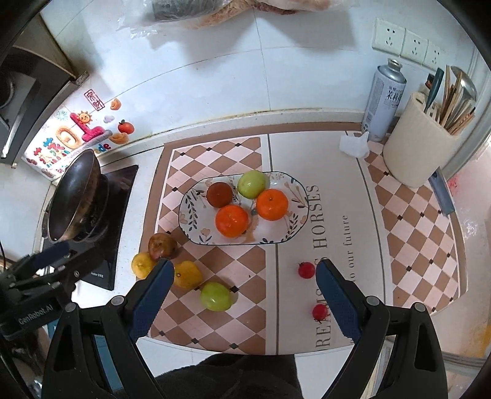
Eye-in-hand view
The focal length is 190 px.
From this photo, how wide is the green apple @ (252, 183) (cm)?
6.7 cm.
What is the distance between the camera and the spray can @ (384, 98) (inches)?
11.8 in.
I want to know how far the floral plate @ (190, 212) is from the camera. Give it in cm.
42.8 cm.
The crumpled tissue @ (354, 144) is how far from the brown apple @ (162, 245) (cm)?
52.7 cm.
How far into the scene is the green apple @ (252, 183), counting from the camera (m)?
0.372 m.
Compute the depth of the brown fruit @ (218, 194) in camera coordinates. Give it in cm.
38.1 cm.
